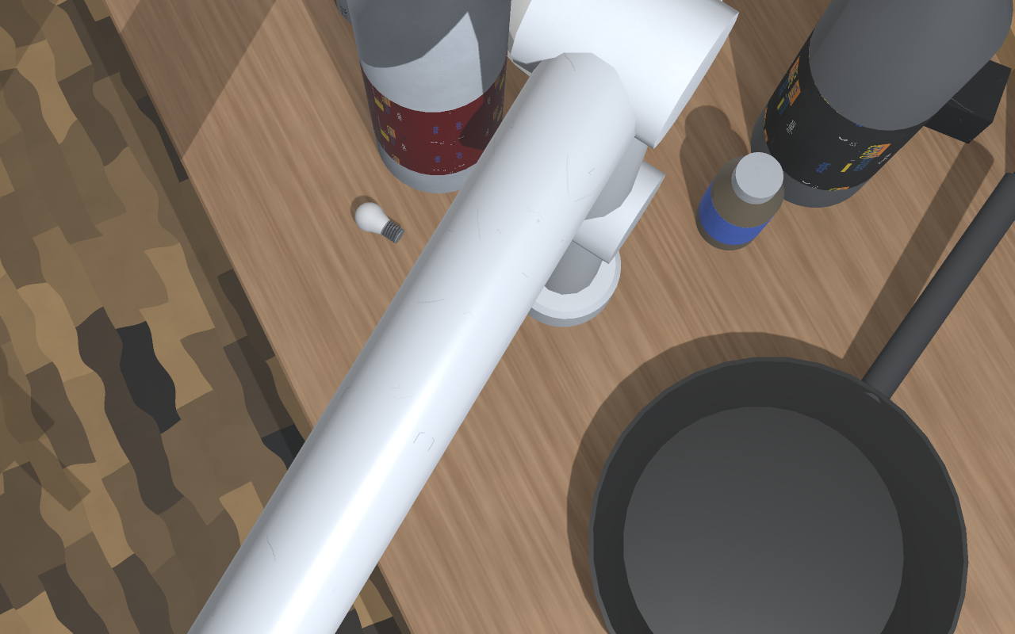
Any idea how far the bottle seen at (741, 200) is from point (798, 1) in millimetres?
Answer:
206 millimetres
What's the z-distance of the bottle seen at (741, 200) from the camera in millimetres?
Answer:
795 millimetres
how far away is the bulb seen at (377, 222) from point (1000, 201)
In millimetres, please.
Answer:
409 millimetres
